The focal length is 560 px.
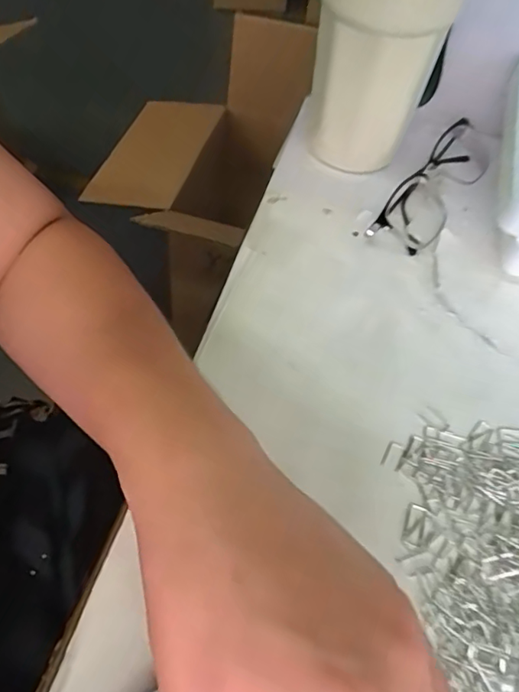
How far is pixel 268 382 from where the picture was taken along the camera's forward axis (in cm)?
31.5

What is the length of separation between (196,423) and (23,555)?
0.243 metres

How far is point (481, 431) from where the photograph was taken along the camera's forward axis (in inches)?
12.21

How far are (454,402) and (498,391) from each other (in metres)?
0.027

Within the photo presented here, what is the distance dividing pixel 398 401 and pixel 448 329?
2.61 inches

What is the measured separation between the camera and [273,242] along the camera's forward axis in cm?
37.9

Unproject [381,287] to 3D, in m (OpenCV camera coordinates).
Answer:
(0.078, -0.038, 0.367)

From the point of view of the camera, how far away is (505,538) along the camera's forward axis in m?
0.275

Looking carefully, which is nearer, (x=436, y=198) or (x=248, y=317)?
(x=248, y=317)

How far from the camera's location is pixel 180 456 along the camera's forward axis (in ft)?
0.658

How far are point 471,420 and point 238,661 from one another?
0.203m

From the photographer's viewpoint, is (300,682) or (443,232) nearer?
(300,682)

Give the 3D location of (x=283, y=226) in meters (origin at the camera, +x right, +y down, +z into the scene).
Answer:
(0.016, -0.084, 0.391)

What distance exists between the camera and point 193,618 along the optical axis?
0.168m

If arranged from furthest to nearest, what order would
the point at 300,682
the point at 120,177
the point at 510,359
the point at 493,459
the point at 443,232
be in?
the point at 120,177
the point at 443,232
the point at 510,359
the point at 493,459
the point at 300,682

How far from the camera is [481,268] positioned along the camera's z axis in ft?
1.225

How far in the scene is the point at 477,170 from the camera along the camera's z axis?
41.7 centimetres

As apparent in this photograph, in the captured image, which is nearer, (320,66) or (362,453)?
(362,453)

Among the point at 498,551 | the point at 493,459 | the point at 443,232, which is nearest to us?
the point at 498,551

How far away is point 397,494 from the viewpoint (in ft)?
0.940

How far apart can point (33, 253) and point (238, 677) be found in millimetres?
227

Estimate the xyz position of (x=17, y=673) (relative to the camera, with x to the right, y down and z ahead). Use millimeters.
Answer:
(-146, 197, 341)
